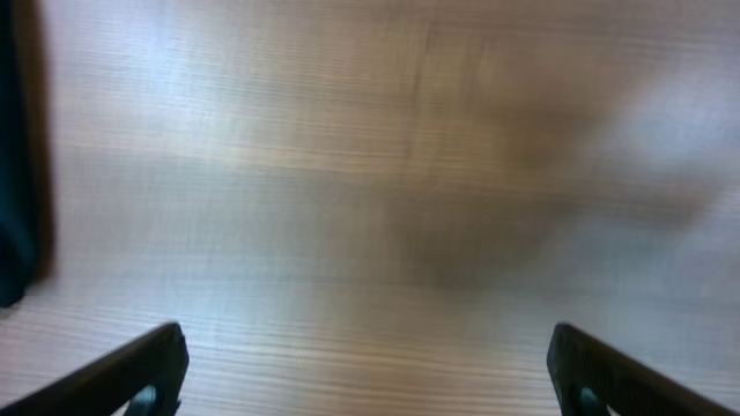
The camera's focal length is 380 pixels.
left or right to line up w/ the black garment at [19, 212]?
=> left
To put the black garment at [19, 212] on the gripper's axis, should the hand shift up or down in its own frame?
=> down
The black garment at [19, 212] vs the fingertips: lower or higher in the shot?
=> higher
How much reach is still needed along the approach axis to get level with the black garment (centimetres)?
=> 14.4
